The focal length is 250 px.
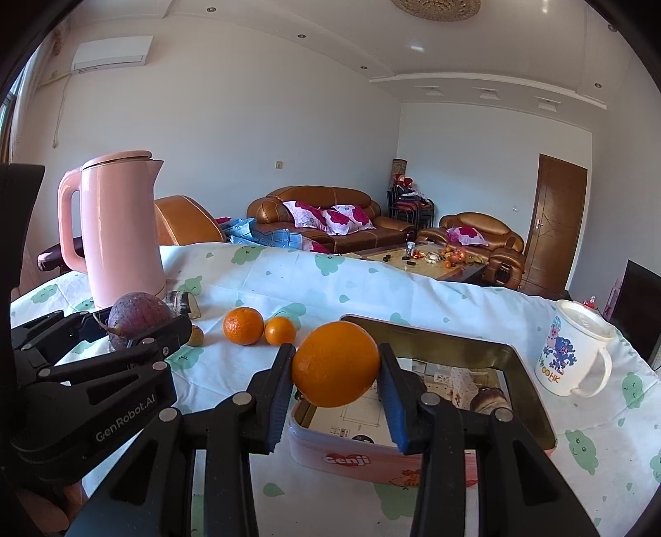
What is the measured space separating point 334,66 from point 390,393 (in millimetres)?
4039

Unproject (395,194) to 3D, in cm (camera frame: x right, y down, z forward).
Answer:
(106.0, -152.5, 401.7)

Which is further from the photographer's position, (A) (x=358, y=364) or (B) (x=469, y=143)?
(B) (x=469, y=143)

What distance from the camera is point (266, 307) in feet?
1.112

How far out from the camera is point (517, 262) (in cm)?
254.6

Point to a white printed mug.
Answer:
(572, 346)

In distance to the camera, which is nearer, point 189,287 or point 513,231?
point 189,287

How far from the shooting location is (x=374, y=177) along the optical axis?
400.8cm

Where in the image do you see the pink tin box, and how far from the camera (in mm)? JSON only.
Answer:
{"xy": [533, 397], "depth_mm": 158}

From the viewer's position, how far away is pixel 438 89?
2.934 m

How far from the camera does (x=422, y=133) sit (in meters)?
3.835

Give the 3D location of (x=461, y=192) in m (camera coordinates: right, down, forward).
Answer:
(2.163, -1.555, 3.688)

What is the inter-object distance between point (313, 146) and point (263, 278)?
3.157 meters

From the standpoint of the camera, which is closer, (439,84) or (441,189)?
(439,84)

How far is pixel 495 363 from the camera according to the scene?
0.242 metres

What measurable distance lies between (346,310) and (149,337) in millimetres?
261

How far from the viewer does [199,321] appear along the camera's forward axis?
11.75 inches

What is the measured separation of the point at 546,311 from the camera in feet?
0.978

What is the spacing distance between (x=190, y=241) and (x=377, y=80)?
3950 millimetres
